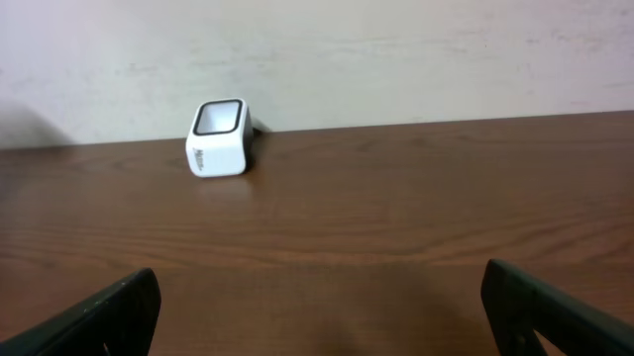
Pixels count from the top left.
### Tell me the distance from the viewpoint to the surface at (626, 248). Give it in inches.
Approx. 11.7 in

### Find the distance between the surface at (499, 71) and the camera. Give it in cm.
Approx. 52.6 cm

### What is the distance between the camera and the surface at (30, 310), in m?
Approx. 0.311 m

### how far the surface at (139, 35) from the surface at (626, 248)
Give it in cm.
Approx. 71.4 cm

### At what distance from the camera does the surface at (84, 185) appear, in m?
Approx. 0.522 m

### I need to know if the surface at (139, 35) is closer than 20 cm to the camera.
No

